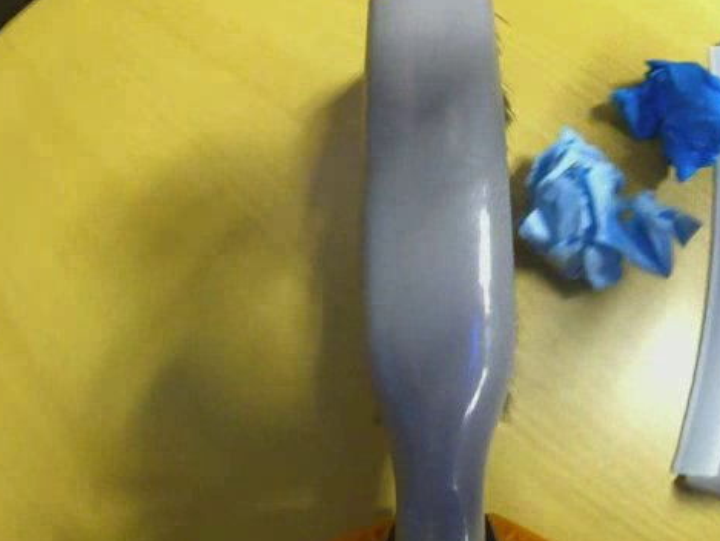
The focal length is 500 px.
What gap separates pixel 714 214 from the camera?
0.140m

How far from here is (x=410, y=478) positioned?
0.097 meters

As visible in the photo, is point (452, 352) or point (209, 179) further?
point (209, 179)

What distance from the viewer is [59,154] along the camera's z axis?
190mm

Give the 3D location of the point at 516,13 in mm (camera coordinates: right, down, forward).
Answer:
(59, -124, 172)

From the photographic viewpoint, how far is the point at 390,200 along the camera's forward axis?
11.0 cm

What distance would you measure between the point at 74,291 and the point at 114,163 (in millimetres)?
60

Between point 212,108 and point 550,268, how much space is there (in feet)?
0.470

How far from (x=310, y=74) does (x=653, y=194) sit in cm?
13.6

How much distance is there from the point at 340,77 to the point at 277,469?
0.158 m

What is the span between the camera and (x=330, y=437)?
144mm

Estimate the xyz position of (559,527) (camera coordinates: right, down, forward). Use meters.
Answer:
(0.059, 0.091, 0.124)

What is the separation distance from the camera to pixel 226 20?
19.4 centimetres

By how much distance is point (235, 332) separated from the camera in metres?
0.156

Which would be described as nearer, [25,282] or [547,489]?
[547,489]

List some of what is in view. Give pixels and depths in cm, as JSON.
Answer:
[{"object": "yellow worktop", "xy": [77, 277], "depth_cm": 17.2}, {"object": "broom", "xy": [435, 246], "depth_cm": 10.6}]

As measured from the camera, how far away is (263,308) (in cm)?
15.6

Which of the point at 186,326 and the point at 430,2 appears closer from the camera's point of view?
the point at 430,2
